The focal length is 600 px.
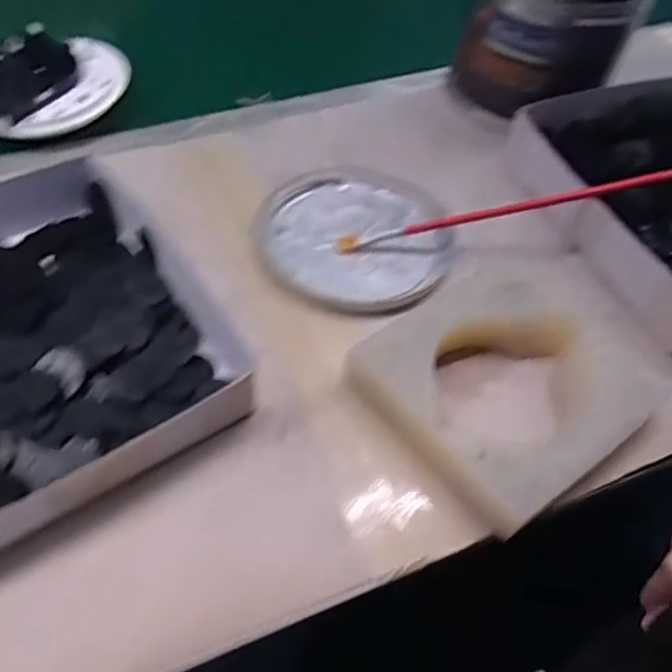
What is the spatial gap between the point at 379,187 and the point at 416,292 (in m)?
0.103

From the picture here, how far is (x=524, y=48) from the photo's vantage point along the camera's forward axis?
18.07 inches

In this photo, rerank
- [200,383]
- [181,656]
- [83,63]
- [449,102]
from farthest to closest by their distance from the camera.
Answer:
[449,102], [83,63], [200,383], [181,656]

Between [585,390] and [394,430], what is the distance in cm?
11.5

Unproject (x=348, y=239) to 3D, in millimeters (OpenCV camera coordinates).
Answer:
(8, -64, 410)

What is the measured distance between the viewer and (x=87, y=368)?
314 mm

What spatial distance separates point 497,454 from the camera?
0.288 metres

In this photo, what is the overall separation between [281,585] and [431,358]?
0.491 ft

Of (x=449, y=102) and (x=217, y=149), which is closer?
(x=217, y=149)

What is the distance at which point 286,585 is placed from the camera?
26.8 centimetres

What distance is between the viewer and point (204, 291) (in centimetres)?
36.2

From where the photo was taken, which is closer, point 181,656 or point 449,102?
point 181,656

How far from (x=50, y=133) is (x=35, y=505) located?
0.308 m

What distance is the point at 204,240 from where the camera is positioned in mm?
374

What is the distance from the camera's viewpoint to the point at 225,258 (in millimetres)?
374

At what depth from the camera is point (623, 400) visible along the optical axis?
13.65 inches

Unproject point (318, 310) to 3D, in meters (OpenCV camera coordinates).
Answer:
(-0.012, -0.015, 0.372)

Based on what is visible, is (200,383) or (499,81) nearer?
(200,383)

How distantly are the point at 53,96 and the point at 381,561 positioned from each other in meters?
0.398

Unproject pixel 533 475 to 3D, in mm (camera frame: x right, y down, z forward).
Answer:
(93, 67, 287)

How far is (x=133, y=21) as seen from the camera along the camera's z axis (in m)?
0.941

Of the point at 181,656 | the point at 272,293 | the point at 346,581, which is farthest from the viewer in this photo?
the point at 272,293

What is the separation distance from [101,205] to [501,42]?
1.018 ft
